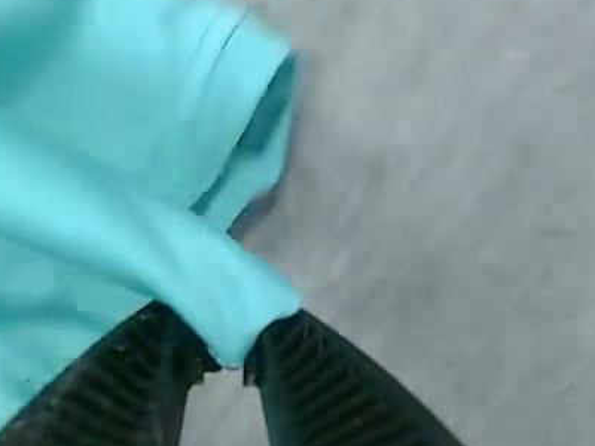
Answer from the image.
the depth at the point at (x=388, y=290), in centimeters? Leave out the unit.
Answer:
26
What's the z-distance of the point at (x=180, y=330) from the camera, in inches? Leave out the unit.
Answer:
5
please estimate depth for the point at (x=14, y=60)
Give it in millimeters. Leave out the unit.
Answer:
207
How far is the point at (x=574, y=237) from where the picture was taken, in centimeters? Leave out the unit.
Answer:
28
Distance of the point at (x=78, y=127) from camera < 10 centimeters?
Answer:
no
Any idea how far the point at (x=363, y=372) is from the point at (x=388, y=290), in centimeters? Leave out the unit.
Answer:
15
